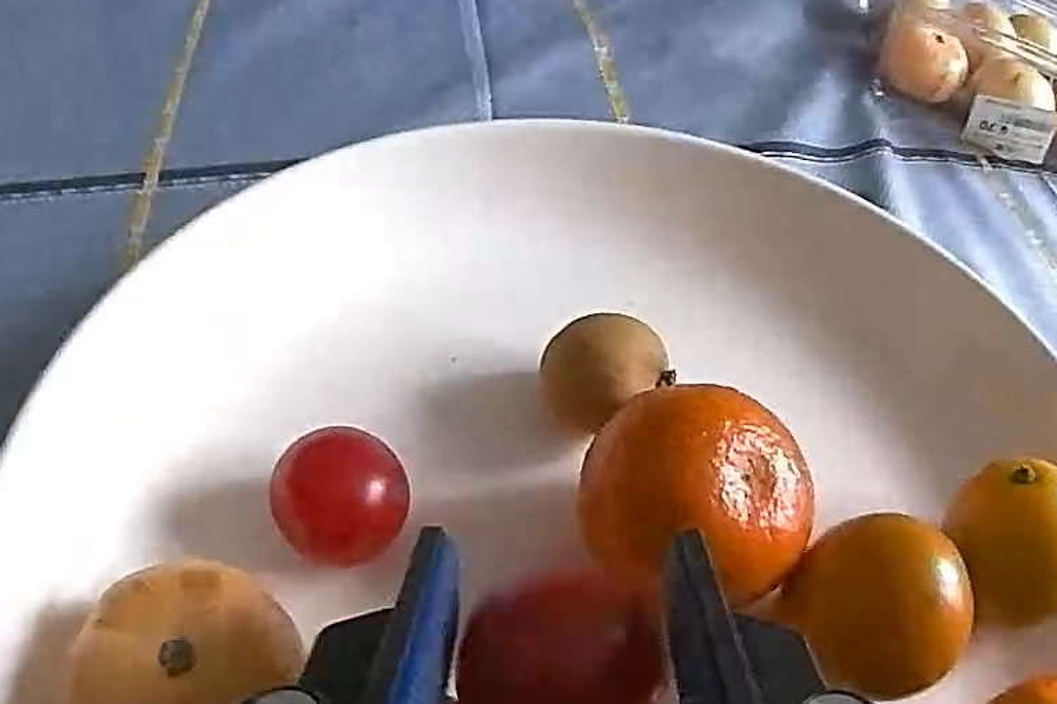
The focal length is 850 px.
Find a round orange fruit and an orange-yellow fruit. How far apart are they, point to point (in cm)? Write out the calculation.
Round orange fruit: pixel (686, 454), depth ≈ 15.2 cm
Orange-yellow fruit: pixel (1024, 529), depth ≈ 16.1 cm
Difference across the image ≈ 8.0 cm
Depth difference = 16.1 - 15.2 = 0.9 cm
Straight-line distance = √(difference across the image² + depth difference²) = √(8.0² + 0.9²) = 8.1 cm
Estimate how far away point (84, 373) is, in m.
0.153
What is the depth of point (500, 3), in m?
0.336
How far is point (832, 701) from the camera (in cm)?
8.1
